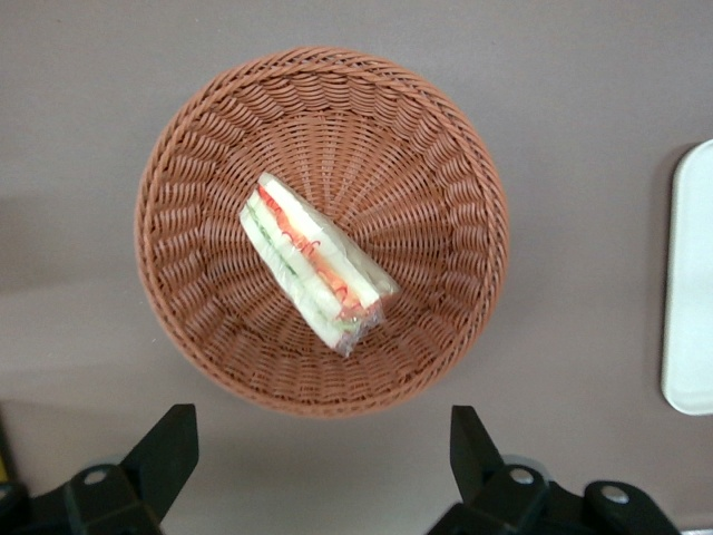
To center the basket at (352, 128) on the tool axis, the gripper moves eight millimetres to the right and one hundred thirty-seven millimetres up.
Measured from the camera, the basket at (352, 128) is three hundred fifty-five millimetres away.
